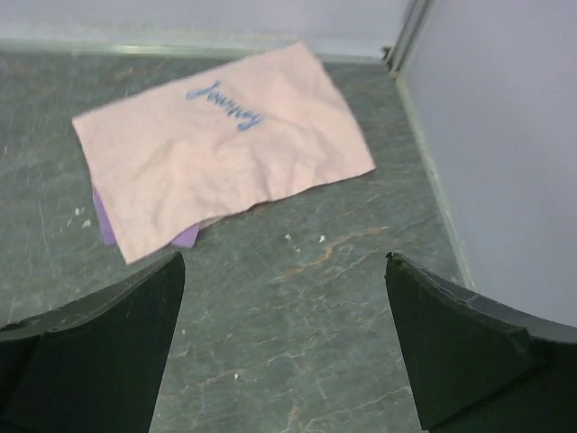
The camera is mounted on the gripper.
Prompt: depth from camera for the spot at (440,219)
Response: 52.2 cm

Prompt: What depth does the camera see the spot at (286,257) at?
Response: 46.6 cm

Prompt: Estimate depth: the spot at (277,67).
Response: 60.9 cm

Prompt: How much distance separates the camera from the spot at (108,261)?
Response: 43.8 cm

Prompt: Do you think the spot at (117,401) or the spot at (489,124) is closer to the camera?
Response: the spot at (117,401)

